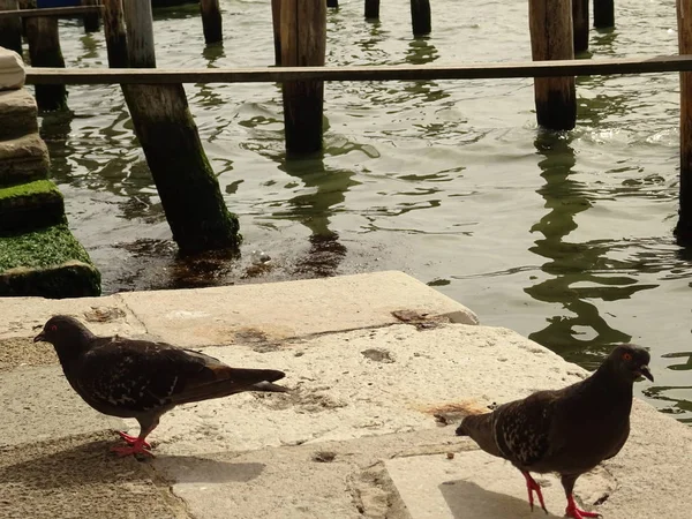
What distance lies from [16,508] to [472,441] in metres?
1.48

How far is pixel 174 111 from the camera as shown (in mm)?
7781

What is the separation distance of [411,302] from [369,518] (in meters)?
2.00

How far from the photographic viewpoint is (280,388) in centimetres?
376

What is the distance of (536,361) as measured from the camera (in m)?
4.61

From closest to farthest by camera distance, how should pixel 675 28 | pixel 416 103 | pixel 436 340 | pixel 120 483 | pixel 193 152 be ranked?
pixel 120 483, pixel 436 340, pixel 193 152, pixel 416 103, pixel 675 28

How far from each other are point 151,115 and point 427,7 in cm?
1236

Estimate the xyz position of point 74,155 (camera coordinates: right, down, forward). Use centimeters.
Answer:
(-288, -111, 1223)

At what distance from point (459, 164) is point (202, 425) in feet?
24.2

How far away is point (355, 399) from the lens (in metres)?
4.24

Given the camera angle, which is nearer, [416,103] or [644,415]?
[644,415]

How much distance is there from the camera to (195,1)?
2669 centimetres

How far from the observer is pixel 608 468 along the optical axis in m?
3.70

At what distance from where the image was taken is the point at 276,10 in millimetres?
15156

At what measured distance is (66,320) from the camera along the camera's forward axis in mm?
3953

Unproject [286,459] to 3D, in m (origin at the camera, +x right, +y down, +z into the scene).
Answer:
(-0.19, 0.65, 3.74)

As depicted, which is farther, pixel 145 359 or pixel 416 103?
pixel 416 103

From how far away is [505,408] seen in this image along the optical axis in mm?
3490

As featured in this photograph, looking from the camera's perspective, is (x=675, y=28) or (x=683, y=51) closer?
(x=683, y=51)

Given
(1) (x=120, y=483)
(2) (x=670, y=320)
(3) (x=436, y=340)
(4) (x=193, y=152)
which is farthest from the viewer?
(4) (x=193, y=152)

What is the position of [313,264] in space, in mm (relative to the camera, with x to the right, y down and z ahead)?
(-229, 36, 8055)

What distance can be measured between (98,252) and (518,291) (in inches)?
124

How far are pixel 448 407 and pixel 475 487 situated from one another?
0.65 meters
